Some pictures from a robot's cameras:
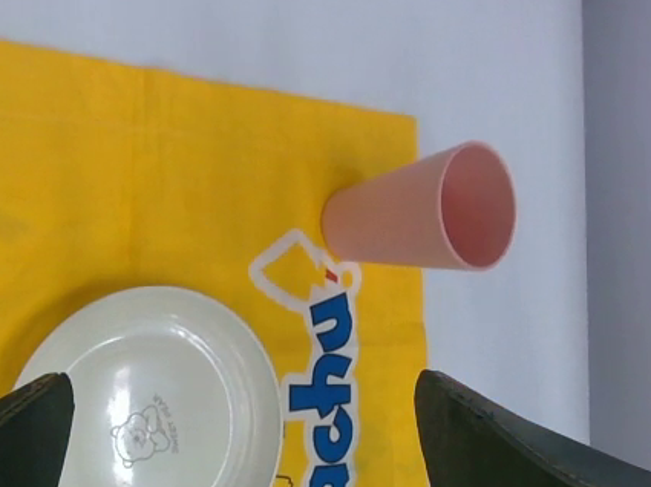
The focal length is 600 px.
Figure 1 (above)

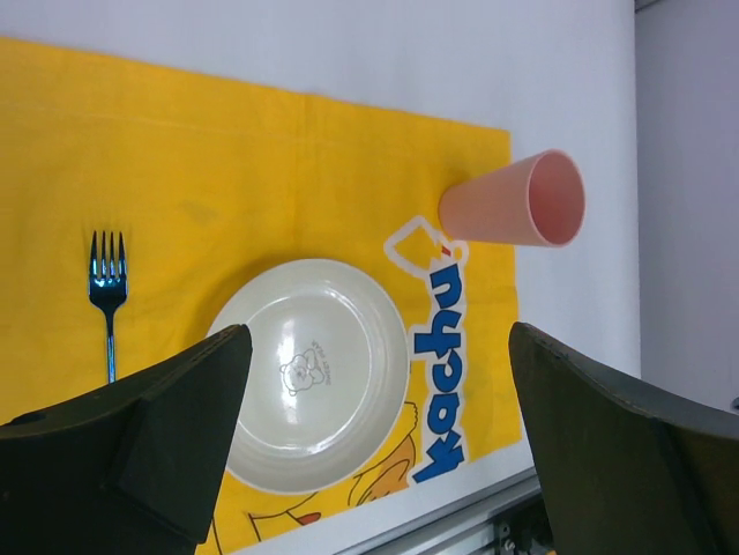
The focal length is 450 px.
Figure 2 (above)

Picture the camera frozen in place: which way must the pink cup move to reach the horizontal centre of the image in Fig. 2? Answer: left
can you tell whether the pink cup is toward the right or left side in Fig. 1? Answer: right
